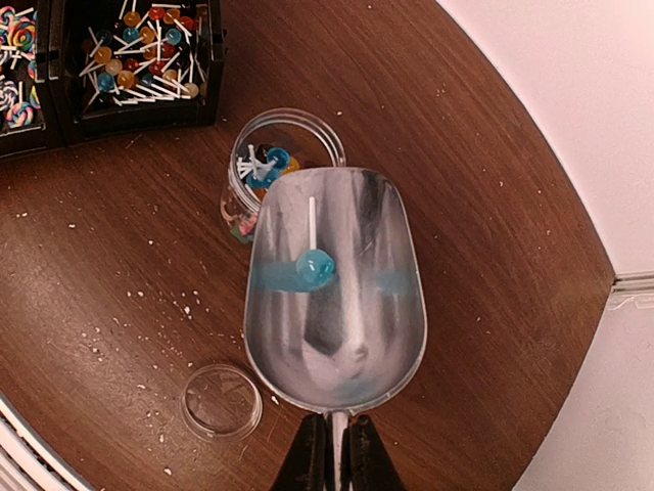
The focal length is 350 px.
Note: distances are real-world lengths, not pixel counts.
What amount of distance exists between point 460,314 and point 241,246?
0.767 feet

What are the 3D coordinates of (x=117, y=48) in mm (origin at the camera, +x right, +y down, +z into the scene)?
(-172, -156, 210)

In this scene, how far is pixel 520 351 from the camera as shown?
0.38m

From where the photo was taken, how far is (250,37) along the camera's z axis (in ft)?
1.00

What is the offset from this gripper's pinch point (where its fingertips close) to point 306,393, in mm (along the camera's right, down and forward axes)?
(-9, -11, 2)

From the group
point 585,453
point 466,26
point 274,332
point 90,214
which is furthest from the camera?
point 466,26

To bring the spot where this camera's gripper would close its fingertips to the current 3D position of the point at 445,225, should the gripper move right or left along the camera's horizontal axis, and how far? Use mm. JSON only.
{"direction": "right", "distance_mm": 118}

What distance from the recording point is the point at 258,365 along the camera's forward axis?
0.313 feet

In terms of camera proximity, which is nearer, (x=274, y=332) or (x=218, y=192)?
(x=274, y=332)

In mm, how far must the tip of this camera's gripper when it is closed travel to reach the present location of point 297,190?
93

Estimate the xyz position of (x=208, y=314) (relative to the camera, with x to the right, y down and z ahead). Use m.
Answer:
(-0.099, 0.057, 0.262)

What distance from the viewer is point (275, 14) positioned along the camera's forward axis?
0.32m

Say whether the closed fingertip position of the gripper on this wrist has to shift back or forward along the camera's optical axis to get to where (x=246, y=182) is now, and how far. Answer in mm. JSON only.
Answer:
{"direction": "forward", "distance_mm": 109}

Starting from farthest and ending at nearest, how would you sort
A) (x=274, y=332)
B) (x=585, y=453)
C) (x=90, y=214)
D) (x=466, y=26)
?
1. (x=466, y=26)
2. (x=585, y=453)
3. (x=90, y=214)
4. (x=274, y=332)

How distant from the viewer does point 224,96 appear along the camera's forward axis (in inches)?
11.38

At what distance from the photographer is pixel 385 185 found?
0.470ft

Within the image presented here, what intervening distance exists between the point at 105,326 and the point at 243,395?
12.6cm

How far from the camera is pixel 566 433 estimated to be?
37.8 centimetres

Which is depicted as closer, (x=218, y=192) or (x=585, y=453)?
(x=218, y=192)

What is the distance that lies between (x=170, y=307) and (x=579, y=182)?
0.61 metres

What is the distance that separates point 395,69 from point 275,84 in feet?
0.49

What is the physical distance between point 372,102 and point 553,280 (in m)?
0.34

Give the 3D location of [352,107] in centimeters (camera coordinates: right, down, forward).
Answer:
(2.0, -13.7, 33.4)

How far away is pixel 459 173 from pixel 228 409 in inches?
13.32

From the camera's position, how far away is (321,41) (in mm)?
335

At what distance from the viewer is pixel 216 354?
0.26 m
